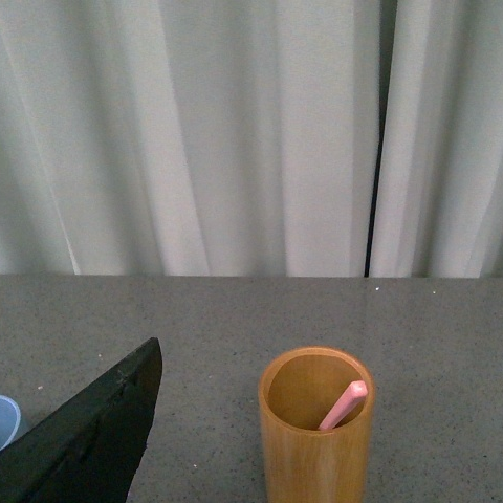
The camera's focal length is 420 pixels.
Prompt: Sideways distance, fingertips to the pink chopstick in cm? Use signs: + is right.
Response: +2.2

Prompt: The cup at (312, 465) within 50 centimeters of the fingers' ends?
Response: Yep

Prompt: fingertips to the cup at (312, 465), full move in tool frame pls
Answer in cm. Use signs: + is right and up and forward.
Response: (+0.6, -17.9, +8.8)

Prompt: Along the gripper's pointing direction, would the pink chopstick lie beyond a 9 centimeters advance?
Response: Nope

